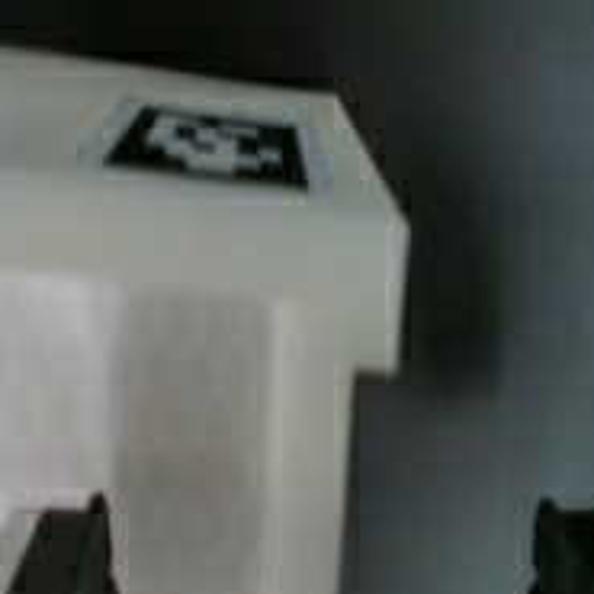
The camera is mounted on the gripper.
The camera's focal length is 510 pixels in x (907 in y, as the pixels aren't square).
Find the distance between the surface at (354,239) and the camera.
~43 mm
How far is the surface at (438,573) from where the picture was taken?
~103 mm
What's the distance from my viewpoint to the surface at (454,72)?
~84 mm
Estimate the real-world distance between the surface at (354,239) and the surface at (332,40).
~44 mm
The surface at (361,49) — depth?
~83 mm
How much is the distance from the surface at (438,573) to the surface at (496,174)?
~46 mm
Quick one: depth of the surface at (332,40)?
~82 mm
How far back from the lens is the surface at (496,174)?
~88 mm
